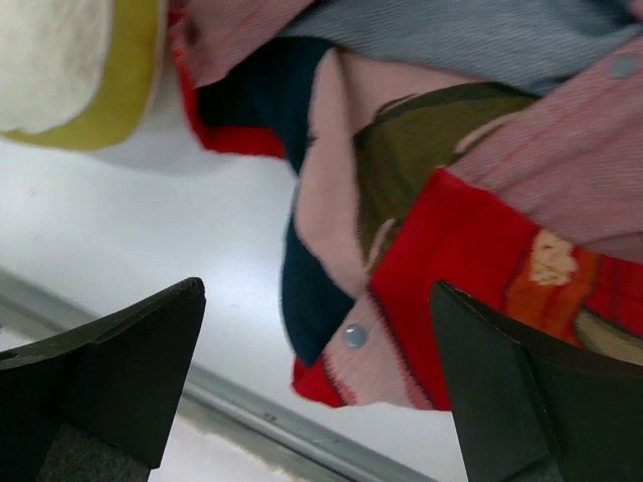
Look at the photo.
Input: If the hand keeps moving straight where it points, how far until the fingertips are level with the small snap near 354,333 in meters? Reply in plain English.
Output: Around 0.033 meters to go.
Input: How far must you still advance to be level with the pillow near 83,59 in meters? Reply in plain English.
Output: The pillow near 83,59: 0.127 meters.
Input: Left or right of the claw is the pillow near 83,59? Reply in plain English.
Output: Easy: left.
